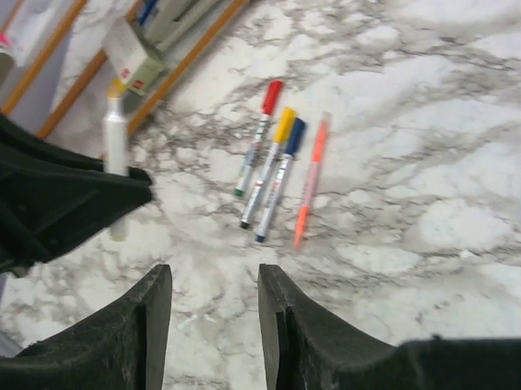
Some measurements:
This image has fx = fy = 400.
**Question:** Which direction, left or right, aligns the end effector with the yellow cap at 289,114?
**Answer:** right

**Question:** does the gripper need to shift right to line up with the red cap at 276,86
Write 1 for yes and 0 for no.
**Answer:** 1

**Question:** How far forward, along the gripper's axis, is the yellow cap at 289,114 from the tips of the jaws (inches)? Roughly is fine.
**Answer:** 11 in

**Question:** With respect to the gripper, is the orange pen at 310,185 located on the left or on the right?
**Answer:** right

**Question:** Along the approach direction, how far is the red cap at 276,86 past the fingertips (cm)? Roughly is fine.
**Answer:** 33 cm

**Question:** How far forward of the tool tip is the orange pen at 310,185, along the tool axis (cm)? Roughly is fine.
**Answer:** 21 cm

